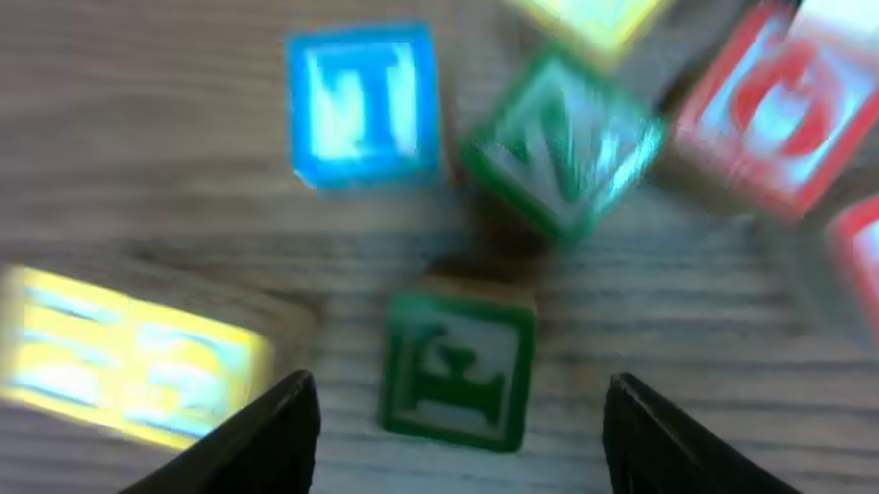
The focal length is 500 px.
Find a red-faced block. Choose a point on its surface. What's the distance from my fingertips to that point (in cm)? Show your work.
Where the fingertips would meet: pixel (457, 399), depth ≈ 9.5 cm
Red-faced block: pixel (783, 107), depth ≈ 9.1 cm
Ahead = object depth - fingertip depth = 9.1 - 9.5 = -0.4 cm
Right of the fingertips ≈ 6.1 cm
Down from the fingertips ≈ -5.5 cm
Total distance = √(ahead² + right² + down²) = √((-0.4)² + 6.1² + (-5.5)²) = 8.2 cm
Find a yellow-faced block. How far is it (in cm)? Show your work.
Pixel: (105, 357)
Edges: (107, 426), (143, 303)
Size in pixels = √((143 - 107)² + (426 - 303)²) = 128 px
Actual size ≈ 2.8 cm
Distance = focal length × actual size / size in pixels = 500 × 2.8 / 128 = 10.9 cm
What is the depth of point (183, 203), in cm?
13.8
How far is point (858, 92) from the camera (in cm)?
8.9
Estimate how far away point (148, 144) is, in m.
0.139
